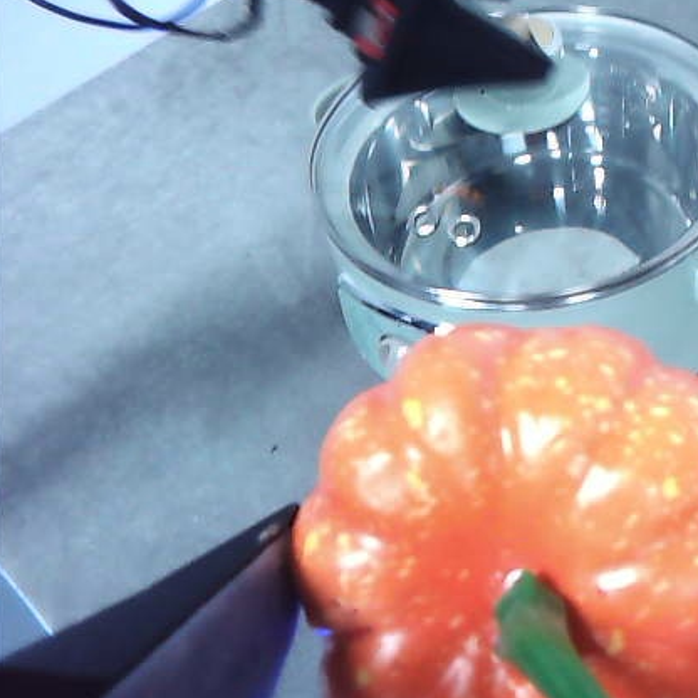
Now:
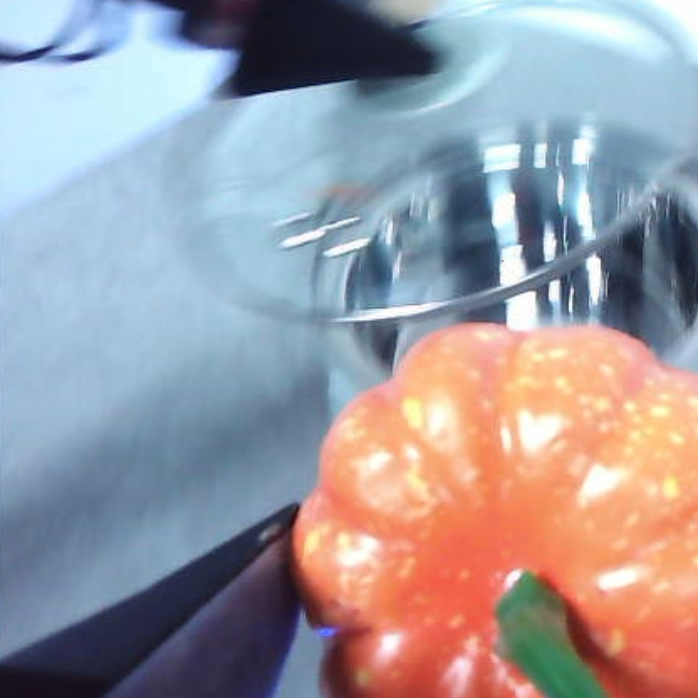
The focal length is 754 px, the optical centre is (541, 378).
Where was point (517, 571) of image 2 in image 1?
moved
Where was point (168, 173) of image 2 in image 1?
[164, 83]
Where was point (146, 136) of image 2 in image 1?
[140, 46]
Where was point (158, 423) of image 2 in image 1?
[171, 329]
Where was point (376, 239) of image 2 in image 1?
[383, 130]
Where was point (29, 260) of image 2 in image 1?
[31, 173]
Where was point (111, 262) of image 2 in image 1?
[113, 173]
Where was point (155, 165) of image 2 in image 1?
[150, 75]
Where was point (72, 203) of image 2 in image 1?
[71, 116]
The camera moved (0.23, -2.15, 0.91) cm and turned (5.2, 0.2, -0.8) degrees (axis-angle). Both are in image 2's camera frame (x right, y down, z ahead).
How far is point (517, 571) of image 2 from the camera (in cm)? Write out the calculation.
Same point in image 1: it moved, so can't triangulate
Estimated depth ≈ 9.5 cm
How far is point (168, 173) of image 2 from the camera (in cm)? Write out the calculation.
Same point in image 1: (164, 83)
Lens distortion: small
Corrected for the turn = (164, 83) rotated by (-5.2, -0.2, 0.8) degrees = (176, 154)
Disparity in y = 154 - 173 = -19 px
Pixels from centre = 154 - 378 = -224 px
Depth = (focal length * move down - pixels from centre * move ahead) / disparity = (754 * (-2.15) - (-224) * 0.91) / (-19) = (-1621.1 - (-203.84)) / (-19) = -1417.26 / (-19) = 74.6 cm
